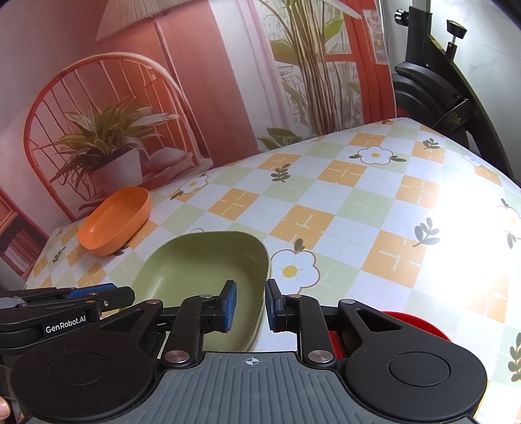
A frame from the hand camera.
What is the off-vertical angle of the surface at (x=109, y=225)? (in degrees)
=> 81 degrees.
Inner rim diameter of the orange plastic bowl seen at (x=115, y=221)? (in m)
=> 0.148 metres.
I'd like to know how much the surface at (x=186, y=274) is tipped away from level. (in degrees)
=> 12 degrees.
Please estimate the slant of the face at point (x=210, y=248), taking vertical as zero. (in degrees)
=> 33 degrees.
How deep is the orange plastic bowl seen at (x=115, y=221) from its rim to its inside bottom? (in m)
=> 0.027 metres.
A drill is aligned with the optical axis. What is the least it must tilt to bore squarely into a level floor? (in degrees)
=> 51 degrees.
